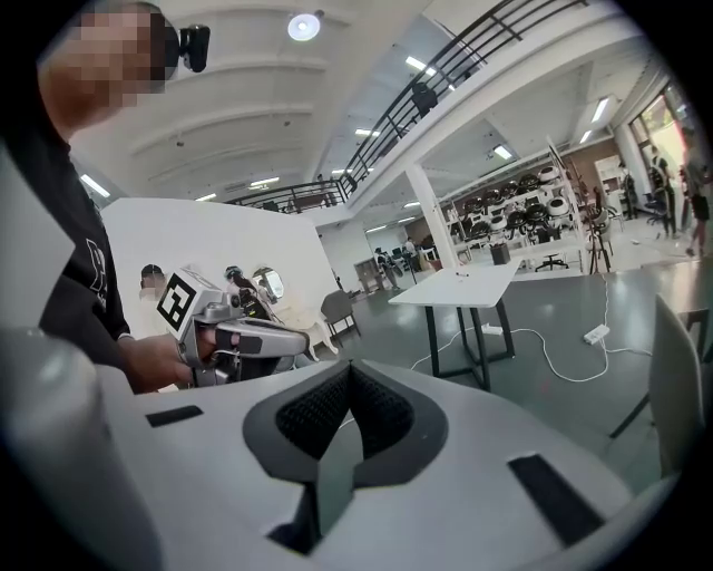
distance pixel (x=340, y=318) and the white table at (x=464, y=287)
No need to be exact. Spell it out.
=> six feet
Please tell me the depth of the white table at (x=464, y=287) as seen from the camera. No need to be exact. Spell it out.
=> three feet
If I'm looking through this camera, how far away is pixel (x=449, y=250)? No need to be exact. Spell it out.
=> nine feet
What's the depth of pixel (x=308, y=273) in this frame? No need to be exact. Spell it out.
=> nine feet
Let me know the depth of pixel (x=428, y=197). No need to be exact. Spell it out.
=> nine feet
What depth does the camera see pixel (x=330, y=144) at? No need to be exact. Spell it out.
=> fourteen feet
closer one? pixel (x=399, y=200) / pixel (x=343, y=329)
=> pixel (x=343, y=329)
